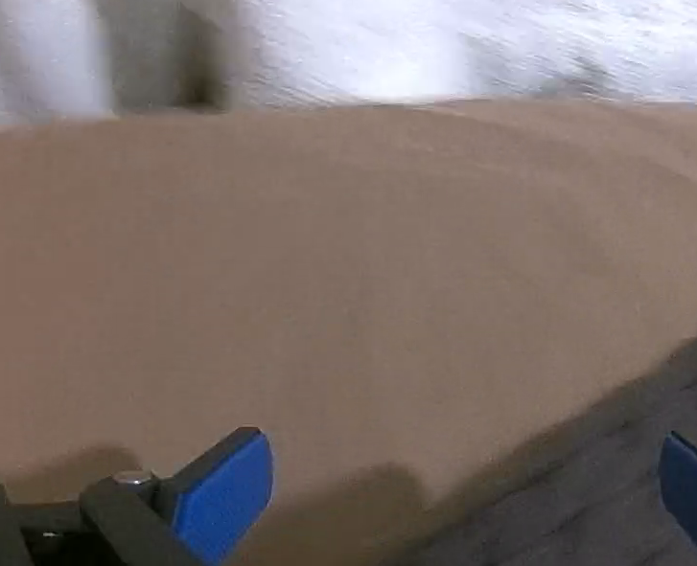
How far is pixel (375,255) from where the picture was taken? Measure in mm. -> Approximately 254mm.
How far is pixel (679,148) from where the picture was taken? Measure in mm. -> Approximately 293mm.
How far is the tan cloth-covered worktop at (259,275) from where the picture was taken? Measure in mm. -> Approximately 248mm.
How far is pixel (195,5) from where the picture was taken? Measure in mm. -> Approximately 454mm.
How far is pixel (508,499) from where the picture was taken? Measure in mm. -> Approximately 190mm.
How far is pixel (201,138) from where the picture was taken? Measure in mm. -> Approximately 296mm.
